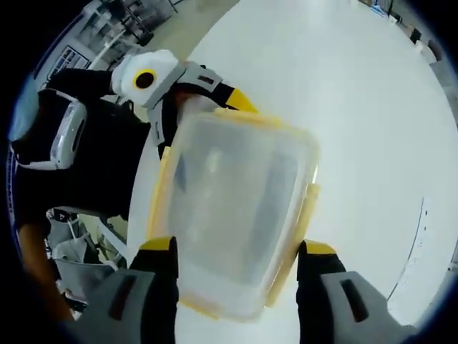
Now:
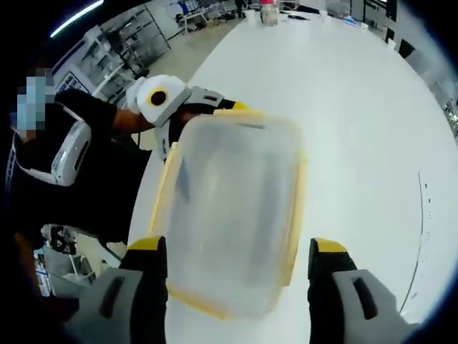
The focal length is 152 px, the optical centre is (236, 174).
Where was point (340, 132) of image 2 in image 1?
[355, 135]
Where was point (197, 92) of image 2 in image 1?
[192, 69]
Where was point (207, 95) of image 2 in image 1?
[202, 75]
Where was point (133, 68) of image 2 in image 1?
[136, 33]
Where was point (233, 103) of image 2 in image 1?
[231, 90]
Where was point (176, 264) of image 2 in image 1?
hidden
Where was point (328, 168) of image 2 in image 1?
[334, 176]
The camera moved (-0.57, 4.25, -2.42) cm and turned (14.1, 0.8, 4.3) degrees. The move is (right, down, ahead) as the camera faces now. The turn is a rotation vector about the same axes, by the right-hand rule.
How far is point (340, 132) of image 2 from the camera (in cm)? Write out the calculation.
Same point in image 1: (355, 135)
Lens distortion: too large to triangulate
Depth by eye ≈ 20.1 cm
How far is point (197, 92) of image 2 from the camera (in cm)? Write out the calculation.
Same point in image 1: (192, 69)
Lens distortion: too large to triangulate
Depth by eye ≈ 20.4 cm
